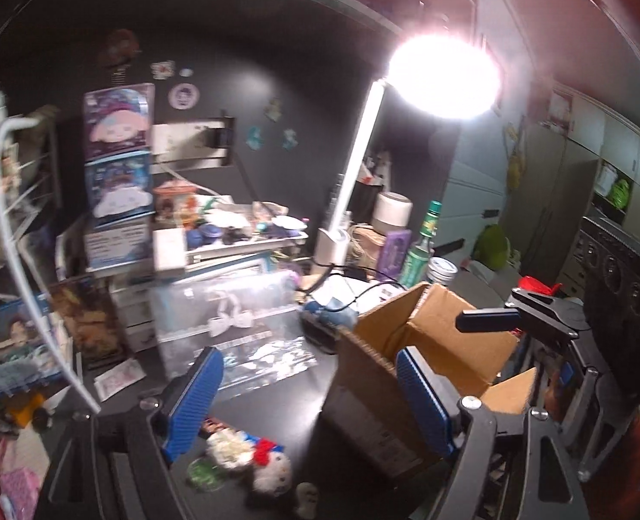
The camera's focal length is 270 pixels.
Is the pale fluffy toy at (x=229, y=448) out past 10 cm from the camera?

yes

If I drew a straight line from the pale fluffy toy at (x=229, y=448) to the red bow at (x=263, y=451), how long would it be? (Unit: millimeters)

~39 mm

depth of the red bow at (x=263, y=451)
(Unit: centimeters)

~23 cm

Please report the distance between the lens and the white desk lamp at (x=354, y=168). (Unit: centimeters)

~47 cm

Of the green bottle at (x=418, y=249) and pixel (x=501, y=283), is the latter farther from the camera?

yes

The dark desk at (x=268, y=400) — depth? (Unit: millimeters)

~326 mm

